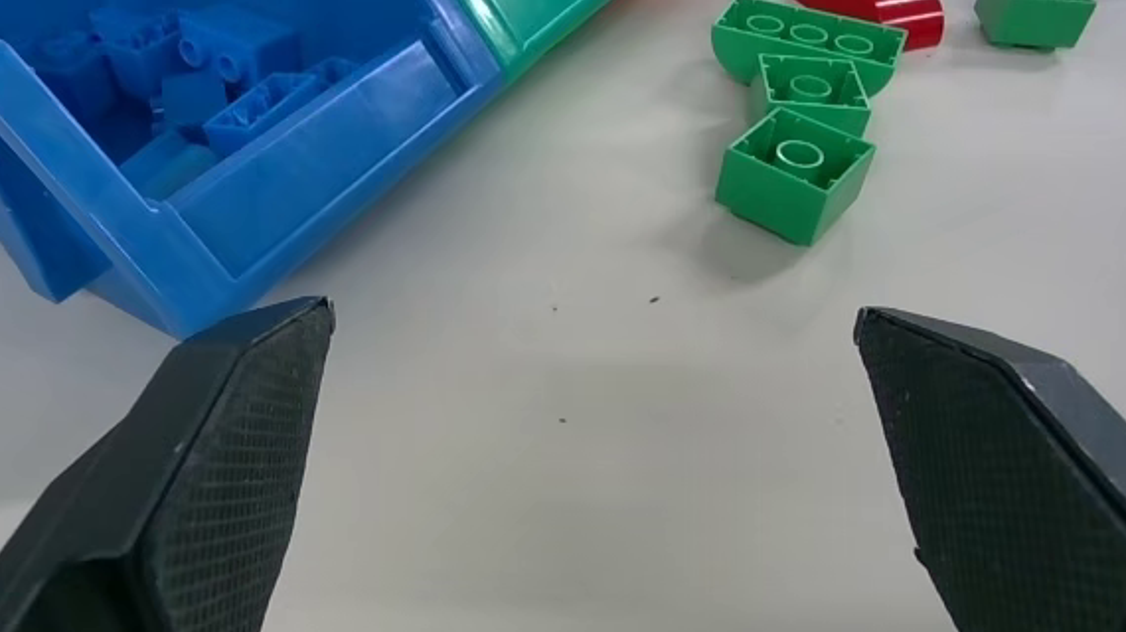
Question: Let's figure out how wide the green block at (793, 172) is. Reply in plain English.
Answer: My estimate is 3.6 cm.

